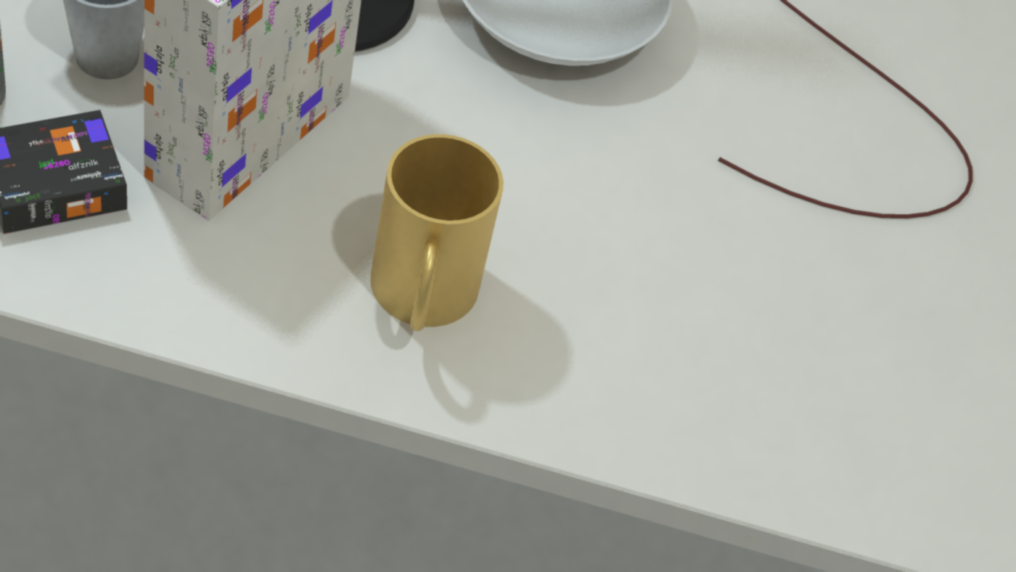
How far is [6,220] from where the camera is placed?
1291mm

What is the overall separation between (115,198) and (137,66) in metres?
0.143

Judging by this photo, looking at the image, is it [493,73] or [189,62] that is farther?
[493,73]

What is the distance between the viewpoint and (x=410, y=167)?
50.32 inches

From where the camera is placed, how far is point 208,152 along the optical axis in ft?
4.201

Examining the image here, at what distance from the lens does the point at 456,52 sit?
1475 mm

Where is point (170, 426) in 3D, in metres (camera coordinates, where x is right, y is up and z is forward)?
(-0.385, -0.160, 2.145)

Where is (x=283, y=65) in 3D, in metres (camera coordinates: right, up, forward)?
(-0.155, 0.152, 1.297)

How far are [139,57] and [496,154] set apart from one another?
0.918ft

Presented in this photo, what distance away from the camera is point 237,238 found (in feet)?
4.367

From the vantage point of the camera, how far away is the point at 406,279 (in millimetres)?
1273

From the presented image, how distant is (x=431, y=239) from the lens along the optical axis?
4.041ft

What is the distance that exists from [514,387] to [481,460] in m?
0.058

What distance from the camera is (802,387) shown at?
4.357ft

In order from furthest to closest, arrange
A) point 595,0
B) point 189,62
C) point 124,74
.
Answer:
point 595,0, point 124,74, point 189,62

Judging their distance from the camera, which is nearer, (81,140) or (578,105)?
(81,140)

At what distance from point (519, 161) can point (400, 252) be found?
7.57 inches
